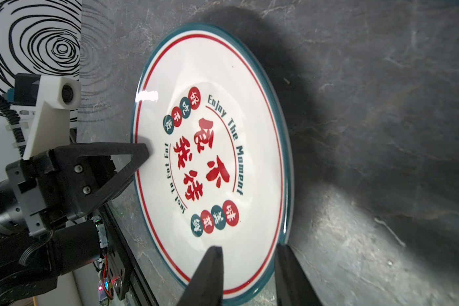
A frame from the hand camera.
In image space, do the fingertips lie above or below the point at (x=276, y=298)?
above

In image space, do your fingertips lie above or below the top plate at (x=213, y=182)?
below

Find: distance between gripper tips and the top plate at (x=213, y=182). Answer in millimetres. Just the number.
89

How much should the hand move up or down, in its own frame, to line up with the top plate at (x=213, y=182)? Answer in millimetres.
down 29

